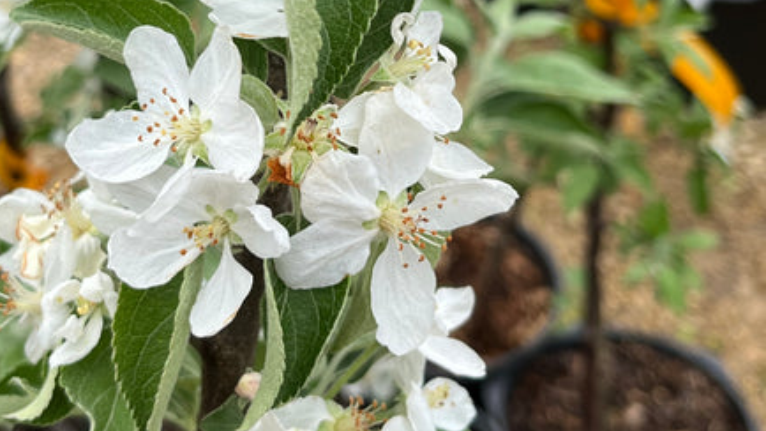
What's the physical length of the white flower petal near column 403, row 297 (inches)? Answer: 0.9 in
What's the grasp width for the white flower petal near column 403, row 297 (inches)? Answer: 0.5 in
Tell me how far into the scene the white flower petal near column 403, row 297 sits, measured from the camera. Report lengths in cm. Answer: 41.1 cm
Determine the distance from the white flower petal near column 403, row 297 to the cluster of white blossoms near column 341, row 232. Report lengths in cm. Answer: 2.7 cm
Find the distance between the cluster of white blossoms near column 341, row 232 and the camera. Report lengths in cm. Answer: 39.6 cm
